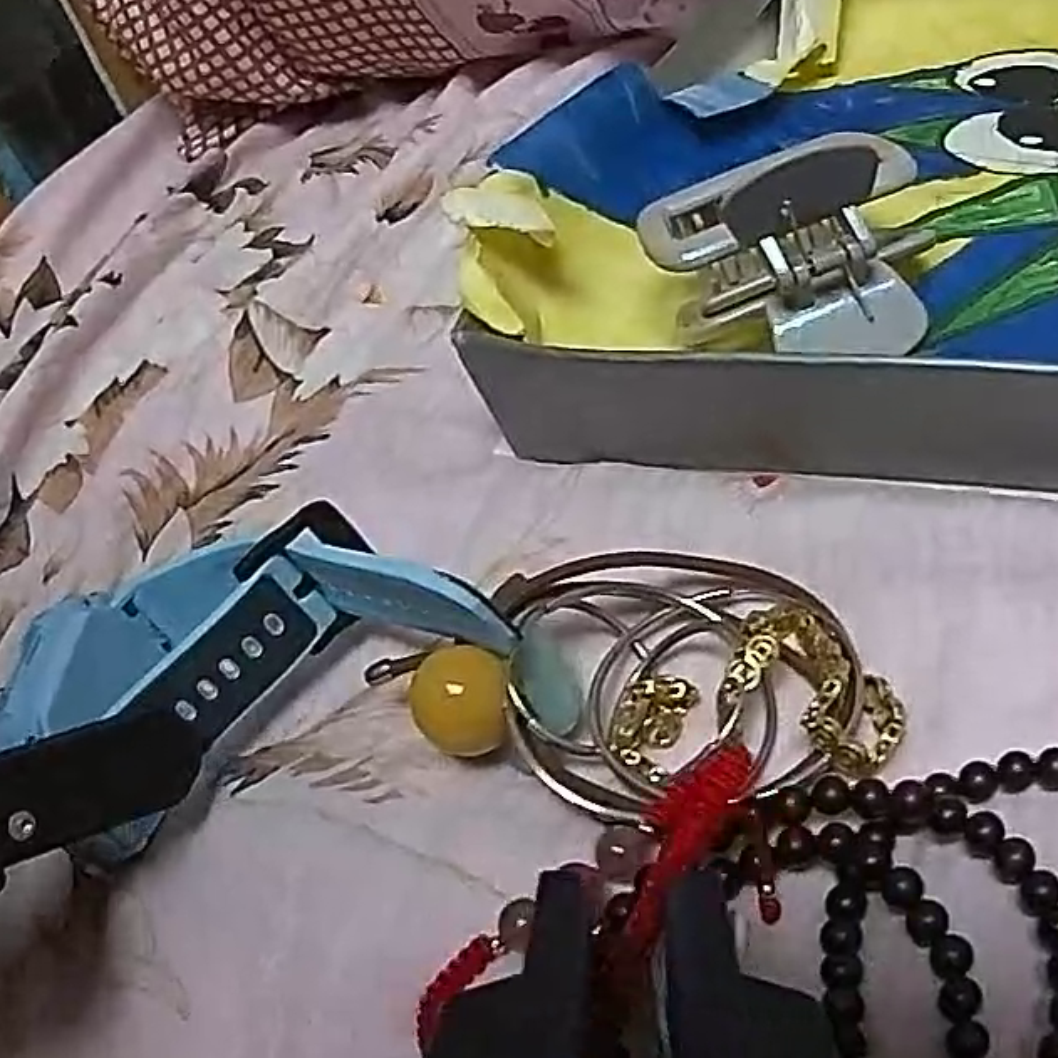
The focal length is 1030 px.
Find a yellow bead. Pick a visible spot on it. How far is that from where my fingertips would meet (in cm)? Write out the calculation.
Where the fingertips would meet: pixel (631, 925), depth ≈ 12.9 cm
Yellow bead: pixel (458, 710), depth ≈ 16.4 cm
Ahead = object depth − fingertip depth = 16.4 − 12.9 = 3.5 cm
Right of the fingertips ≈ -2.7 cm
Down from the fingertips ≈ -2.5 cm
Distance = √(ahead² + right² + down²) = √(3.5² + (-2.7)² + (-2.5)²) = 5.1 cm
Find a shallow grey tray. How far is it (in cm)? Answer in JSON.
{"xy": [1055, 430], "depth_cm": 15.5}
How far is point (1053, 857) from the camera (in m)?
0.130
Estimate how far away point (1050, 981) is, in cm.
12.0
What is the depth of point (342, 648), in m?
0.201
